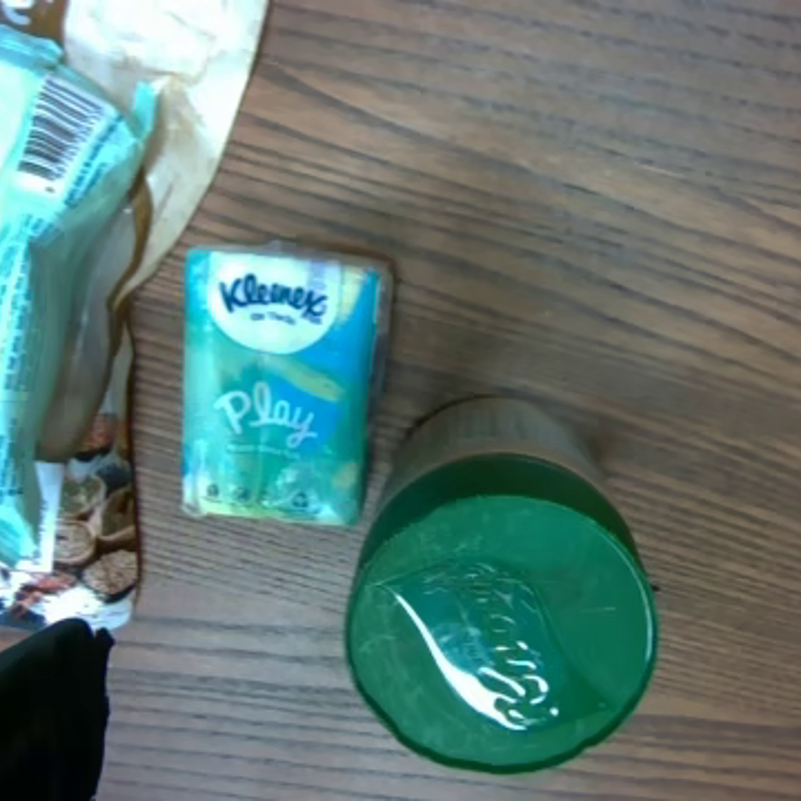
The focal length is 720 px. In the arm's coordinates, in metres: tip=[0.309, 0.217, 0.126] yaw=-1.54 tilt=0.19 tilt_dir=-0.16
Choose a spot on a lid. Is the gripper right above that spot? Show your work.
Lid: pixel (503, 604)
Where the gripper would land: (476, 516)
Gap right in the image ~ 0.005 m
Gap up in the image ~ -0.019 m
Image right, in the arm's axes = (cos(yaw), sin(yaw)) = (cos(-1.54), sin(-1.54)) = (0.031, -1.000)
Image up, in the arm's axes = (-sin(yaw), cos(yaw)) = (1.000, 0.031)
Move = gap right * image right + gap up * image up = 0.005 * (0.031, -1.000) + (-0.019) * (1.000, 0.031) = (-0.019, -0.006) m
New position = tip + move = (0.309, 0.217) + (-0.019, -0.006) = (0.290, 0.211) m
Length of the move = sqrt((-0.019)**2 + (-0.006)**2) = 0.01992 m
Lined up (within 0.02 m)? 0.01992 < 0.02, so yes
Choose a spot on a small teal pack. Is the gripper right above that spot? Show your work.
Small teal pack: pixel (285, 301)
Where the gripper would land: (476, 516)
Gap right in the image ~ -0.050 m
Gap up in the image ~ 0.036 m
Image right, in the arm's axes = (cos(yaw), sin(yaw)) = (cos(-1.54), sin(-1.54)) = (0.031, -1.000)
Image up, in the arm's axes = (-sin(yaw), cos(yaw)) = (1.000, 0.031)
Move = gap right * image right + gap up * image up = -0.050 * (0.031, -1.000) + 0.036 * (1.000, 0.031) = (0.034, 0.051) m
New position = tip + move = (0.309, 0.217) + (0.034, 0.051) = (0.343, 0.268) m
Length of the move = sqrt(0.034**2 + 0.051**2) = 0.061 m
Lined up (within 0.02 m)? 0.061 >= 0.02, so no
